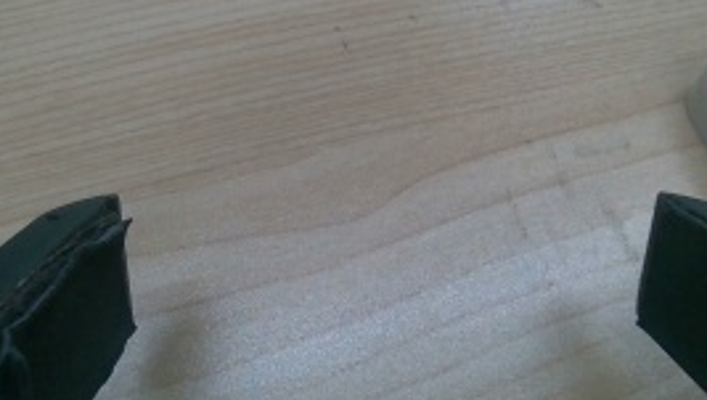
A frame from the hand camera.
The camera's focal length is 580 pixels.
Q: Between the spot at <379, 276> and the spot at <615, 49>, how much farther out is the latter? Tell me briefly.
A: That's about 26mm.
Q: By how much does the camera's distance to the spot at <379, 17> exceed its distance to the spot at <337, 374>? Tell me briefly.
A: The spot at <379, 17> sits 38mm further back.
Q: In this picture, how far from the camera is the spot at <583, 343>? Tell me briefly.
A: Roughly 111mm.
Q: Find the distance between the spot at <43, 268> and the camera. Tell me briefly.
A: I'd estimate 69mm.
